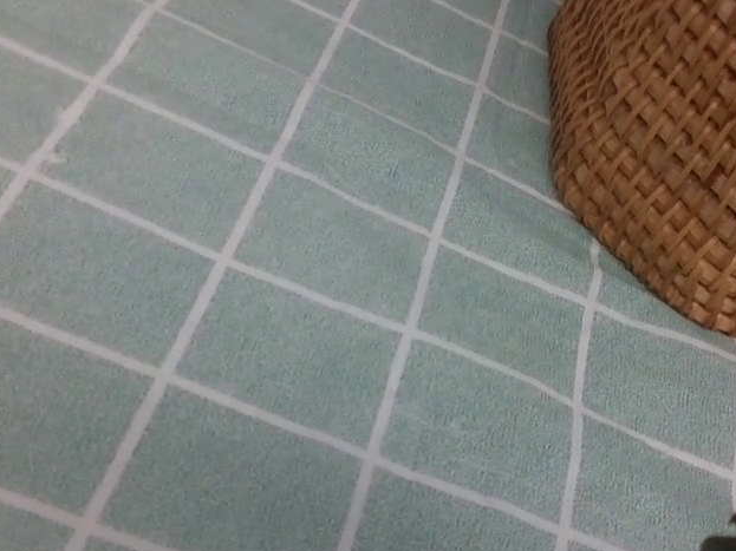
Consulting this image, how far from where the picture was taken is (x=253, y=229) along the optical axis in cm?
27.4

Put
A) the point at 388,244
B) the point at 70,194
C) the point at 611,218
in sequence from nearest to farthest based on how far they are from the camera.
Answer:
the point at 70,194 < the point at 388,244 < the point at 611,218

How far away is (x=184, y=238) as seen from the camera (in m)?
0.264

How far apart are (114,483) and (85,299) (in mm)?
48

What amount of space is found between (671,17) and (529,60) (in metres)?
0.090

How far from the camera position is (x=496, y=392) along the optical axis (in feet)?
0.865

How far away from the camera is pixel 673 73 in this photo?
29.2 centimetres

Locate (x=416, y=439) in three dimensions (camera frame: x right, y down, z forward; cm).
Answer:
(1.1, 3.8, 24.4)

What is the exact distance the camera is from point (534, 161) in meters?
0.338

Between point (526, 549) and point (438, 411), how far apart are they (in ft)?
0.130

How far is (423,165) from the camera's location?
316 mm

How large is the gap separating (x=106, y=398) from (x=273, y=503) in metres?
0.041

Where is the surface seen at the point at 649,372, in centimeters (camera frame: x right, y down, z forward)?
(7.7, 2.7, 28.7)

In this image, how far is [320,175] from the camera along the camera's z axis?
0.976 ft

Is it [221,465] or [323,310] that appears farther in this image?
[323,310]

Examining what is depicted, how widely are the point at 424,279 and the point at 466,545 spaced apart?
80mm

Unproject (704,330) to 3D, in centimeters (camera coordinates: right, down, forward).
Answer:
(9.9, 1.6, 30.7)

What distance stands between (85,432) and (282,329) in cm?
5.5

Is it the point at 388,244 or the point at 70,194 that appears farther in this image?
the point at 388,244

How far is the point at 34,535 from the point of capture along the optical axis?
20.0cm

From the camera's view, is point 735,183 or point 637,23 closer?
point 735,183

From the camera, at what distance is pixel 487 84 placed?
0.358 metres

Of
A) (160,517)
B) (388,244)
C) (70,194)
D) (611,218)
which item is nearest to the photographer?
(160,517)
